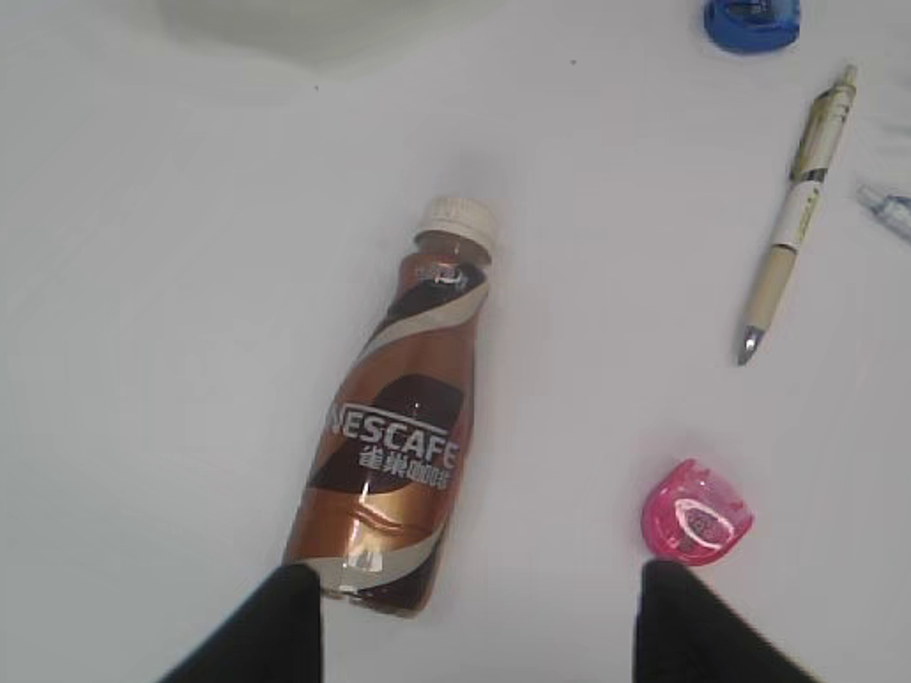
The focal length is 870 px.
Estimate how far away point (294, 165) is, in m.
0.391
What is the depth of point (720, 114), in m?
0.394
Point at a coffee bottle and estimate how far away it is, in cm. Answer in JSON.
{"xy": [404, 416], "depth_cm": 31.3}
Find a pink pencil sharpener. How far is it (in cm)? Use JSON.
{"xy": [701, 517], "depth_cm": 34.5}
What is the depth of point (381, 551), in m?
0.303
